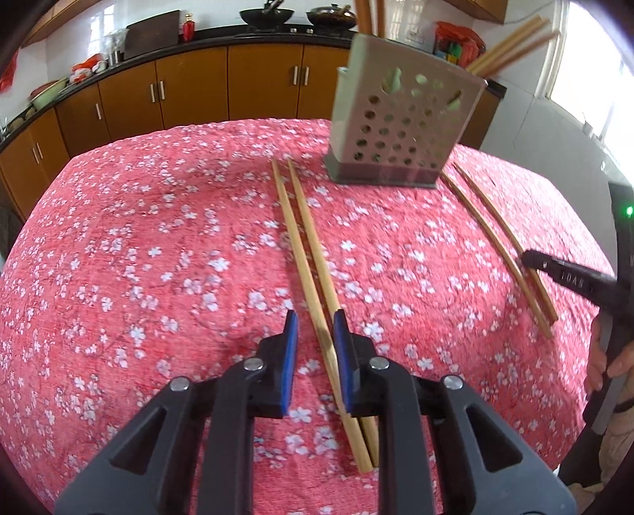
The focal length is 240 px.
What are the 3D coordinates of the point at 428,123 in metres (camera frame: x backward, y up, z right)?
(-0.176, 0.121, 0.100)

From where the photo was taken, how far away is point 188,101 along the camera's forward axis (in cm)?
91.3

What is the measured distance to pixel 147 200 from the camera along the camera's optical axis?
7.05 inches

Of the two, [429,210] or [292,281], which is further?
[429,210]

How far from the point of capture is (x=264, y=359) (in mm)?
78

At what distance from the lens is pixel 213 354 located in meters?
0.114

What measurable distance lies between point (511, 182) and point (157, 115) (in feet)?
4.773

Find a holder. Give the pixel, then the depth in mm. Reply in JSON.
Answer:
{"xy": [395, 130], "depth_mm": 181}

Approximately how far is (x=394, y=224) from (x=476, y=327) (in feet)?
0.351

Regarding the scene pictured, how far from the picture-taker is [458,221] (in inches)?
8.40

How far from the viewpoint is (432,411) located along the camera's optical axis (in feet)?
0.198

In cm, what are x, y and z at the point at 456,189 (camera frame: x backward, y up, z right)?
(-24.9, 8.3, 16.8)

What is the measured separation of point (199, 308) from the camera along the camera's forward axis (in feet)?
0.424

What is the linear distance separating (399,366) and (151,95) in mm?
1413

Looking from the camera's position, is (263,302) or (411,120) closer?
(263,302)

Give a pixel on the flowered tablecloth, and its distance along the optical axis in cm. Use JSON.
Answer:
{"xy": [157, 258], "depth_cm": 14.5}

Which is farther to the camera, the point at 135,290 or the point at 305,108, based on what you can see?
the point at 305,108

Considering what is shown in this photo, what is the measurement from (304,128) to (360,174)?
0.429 feet

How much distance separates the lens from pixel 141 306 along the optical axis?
0.122 meters
